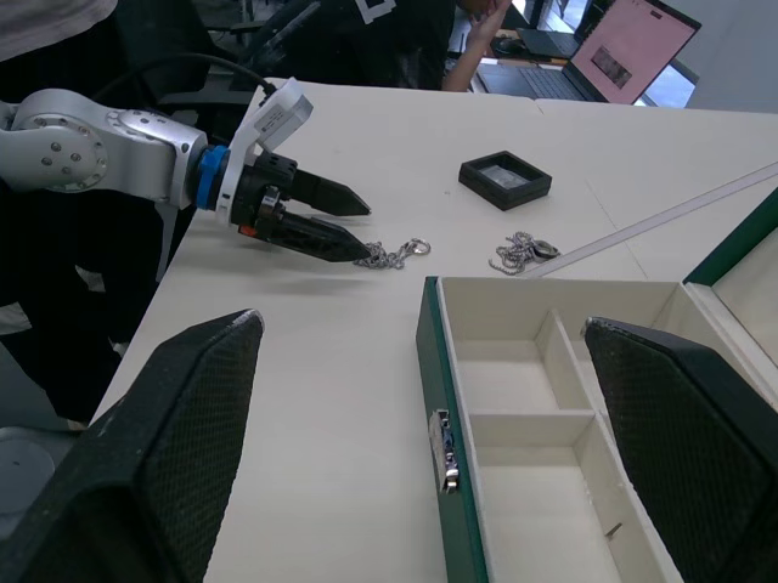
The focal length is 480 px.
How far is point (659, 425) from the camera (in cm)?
7.6
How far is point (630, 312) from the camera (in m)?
0.306
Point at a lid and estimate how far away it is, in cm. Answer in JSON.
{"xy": [742, 267], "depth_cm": 28.0}
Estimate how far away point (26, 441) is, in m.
0.361
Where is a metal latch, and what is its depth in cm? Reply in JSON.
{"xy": [441, 436], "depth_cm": 21.0}
